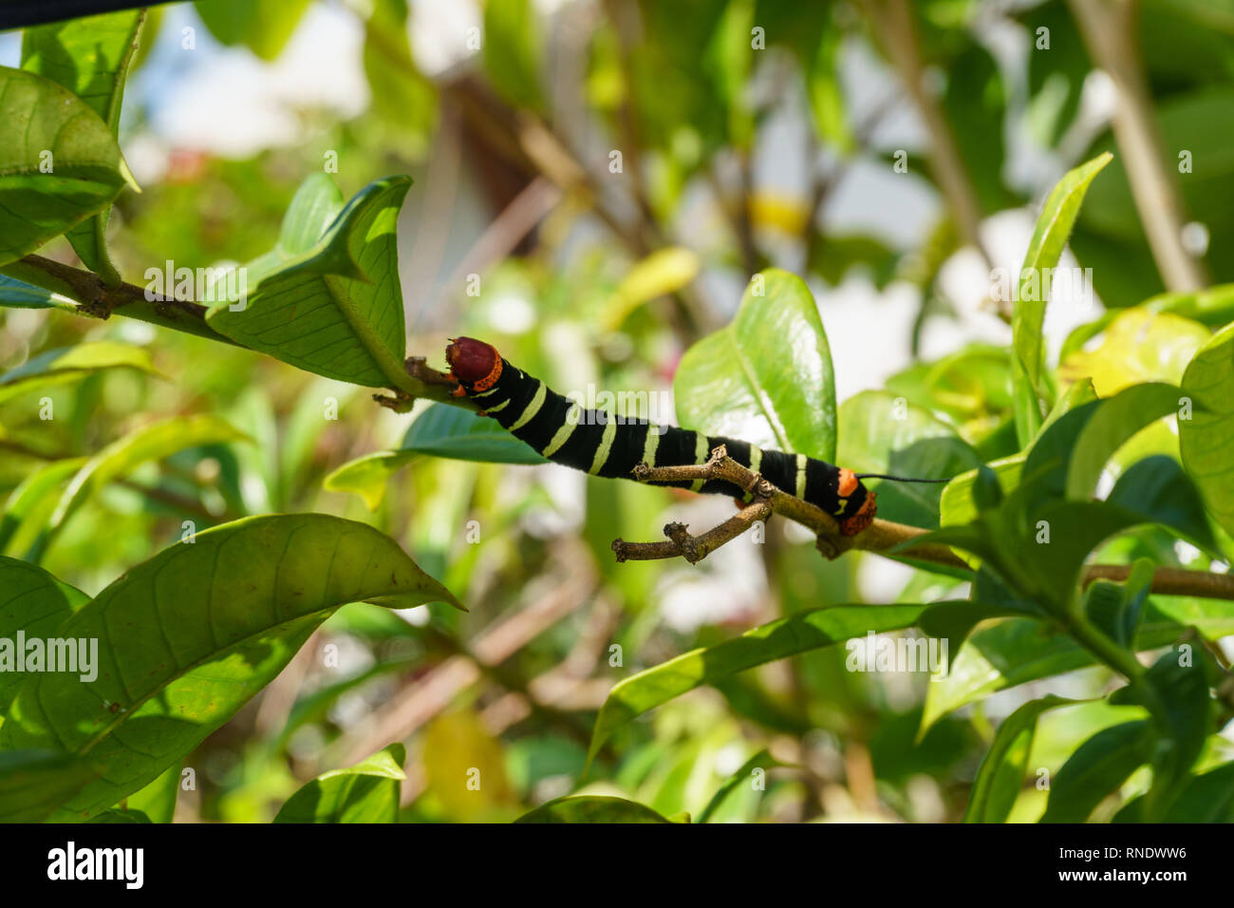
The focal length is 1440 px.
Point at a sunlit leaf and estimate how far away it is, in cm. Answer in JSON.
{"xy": [1037, 292], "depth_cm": 37.7}
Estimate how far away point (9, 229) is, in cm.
31.4
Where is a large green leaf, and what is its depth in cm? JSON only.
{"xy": [744, 657], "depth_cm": 36.7}
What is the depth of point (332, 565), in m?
0.339
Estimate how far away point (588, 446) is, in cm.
36.8
